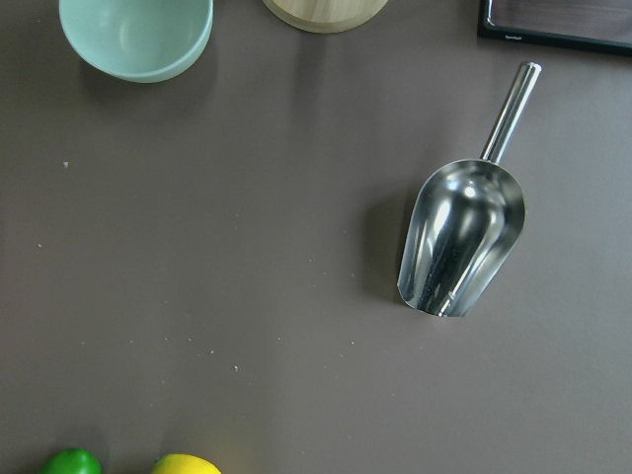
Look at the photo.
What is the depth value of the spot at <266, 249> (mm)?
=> 439 mm
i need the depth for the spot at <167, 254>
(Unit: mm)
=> 439 mm
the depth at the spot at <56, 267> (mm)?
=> 438 mm
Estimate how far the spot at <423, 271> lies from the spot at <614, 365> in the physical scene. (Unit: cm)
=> 21 cm
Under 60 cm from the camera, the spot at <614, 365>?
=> yes
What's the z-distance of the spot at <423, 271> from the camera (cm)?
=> 42 cm
